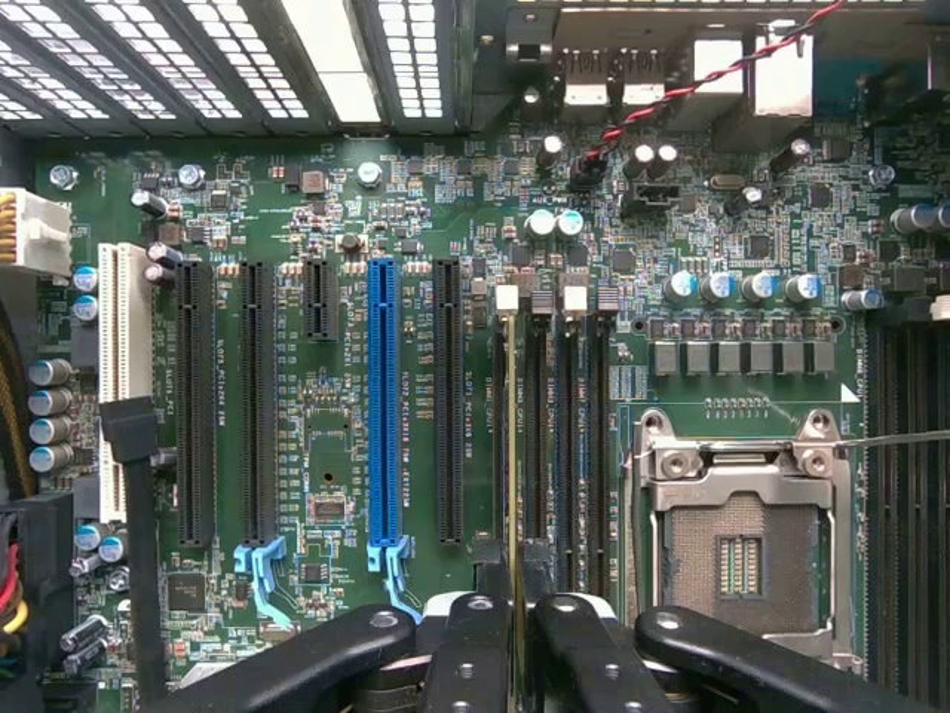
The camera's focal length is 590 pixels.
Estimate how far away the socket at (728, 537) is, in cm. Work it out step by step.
Real size ≈ 7.6 cm
Edge pixels: (625, 537), (852, 537)
Size in the image = 852 - 625 = 227 px
Distance = focal length · real size / size in the image = 590 · 7.6 / 227 = 19.8 cm
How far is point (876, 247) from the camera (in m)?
0.195
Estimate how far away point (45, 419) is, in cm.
18.4
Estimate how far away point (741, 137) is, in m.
0.182
